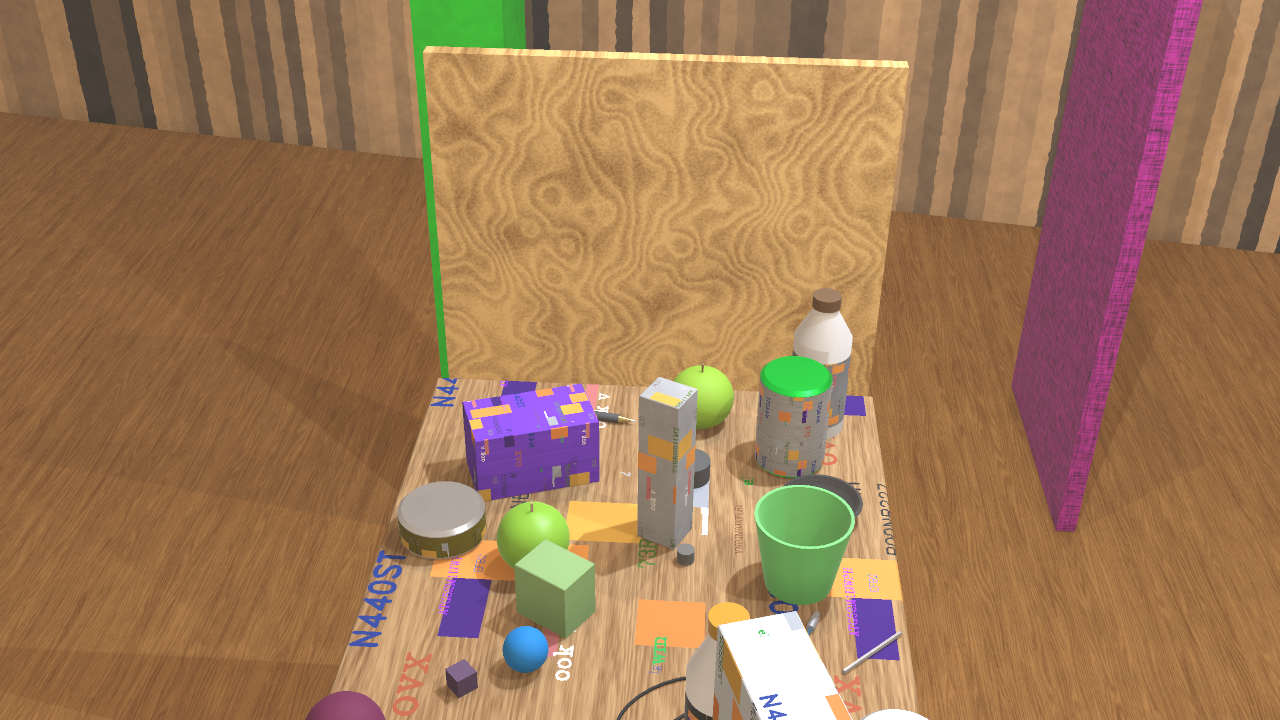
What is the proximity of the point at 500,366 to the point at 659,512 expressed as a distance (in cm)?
44.6

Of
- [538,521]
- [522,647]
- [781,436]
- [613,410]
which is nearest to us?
[522,647]

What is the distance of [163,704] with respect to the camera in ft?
7.609

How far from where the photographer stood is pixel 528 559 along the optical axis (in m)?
1.205

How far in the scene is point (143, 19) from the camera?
4201 millimetres

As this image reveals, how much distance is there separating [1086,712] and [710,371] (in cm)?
126.5

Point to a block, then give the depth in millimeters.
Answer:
[555,588], 1178 millimeters

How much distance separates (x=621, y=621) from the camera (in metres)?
1.223

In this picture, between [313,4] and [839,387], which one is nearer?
[839,387]

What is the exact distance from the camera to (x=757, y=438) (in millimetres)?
1408

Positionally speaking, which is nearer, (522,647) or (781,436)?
(522,647)

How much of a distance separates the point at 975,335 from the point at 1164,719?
4.134ft

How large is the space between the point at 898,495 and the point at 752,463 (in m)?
1.475

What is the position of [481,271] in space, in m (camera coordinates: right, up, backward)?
(-0.189, 0.106, -1.597)

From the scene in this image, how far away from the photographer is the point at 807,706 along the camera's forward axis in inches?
33.87

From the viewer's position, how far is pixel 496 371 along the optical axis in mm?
1673

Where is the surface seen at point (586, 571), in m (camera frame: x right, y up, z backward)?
(-0.048, -0.188, -1.193)

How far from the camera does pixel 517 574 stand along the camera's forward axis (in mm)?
1203
